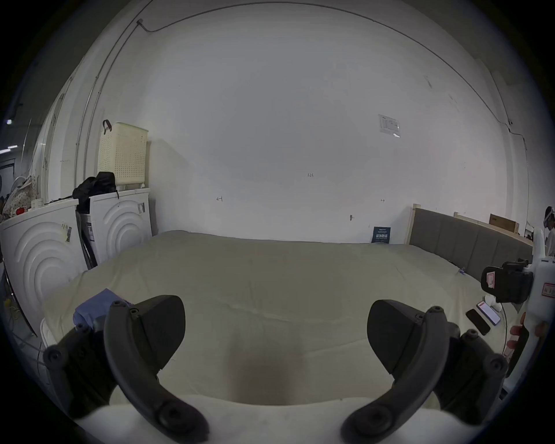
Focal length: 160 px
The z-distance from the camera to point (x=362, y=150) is 104.4 cm.
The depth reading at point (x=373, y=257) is 84.6 cm.
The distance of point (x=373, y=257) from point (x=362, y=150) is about 77.5 cm.
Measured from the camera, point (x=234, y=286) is 55.1 cm away.
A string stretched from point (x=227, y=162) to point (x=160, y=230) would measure 83.7 cm.
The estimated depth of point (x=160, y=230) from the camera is 120.0 cm.
